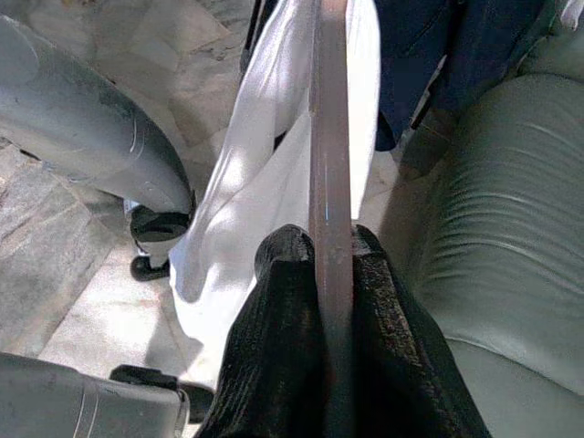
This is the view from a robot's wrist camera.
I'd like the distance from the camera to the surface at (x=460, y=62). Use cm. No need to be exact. 44 cm
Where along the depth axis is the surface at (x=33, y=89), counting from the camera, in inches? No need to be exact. 10 in
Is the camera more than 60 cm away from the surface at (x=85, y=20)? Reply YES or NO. YES
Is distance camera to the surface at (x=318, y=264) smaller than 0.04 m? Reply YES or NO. NO
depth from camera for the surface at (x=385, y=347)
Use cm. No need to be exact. 6 cm
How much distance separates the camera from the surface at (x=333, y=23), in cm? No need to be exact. 10 cm
